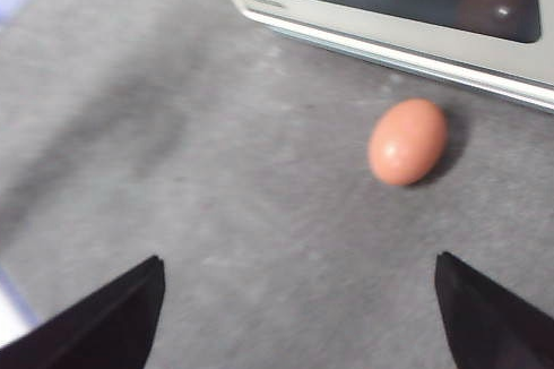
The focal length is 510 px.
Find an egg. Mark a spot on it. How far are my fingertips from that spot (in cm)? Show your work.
Where the fingertips would meet: at (303, 270), depth ~ 12.3 cm
Egg: at (407, 140), depth ~ 31.1 cm
Forward = object depth - fingertip depth = 31.1 - 12.3 = 18.8 cm
Right of the fingertips ~ 6.5 cm
Down from the fingertips ~ -3.4 cm
Total distance = sqrt(forward**2 + right**2 + down**2) = sqrt(18.8**2 + 6.5**2 + (-3.4)**2) = 20.2 cm
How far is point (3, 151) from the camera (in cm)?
55.0
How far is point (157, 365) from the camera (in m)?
0.340
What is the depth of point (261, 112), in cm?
41.9
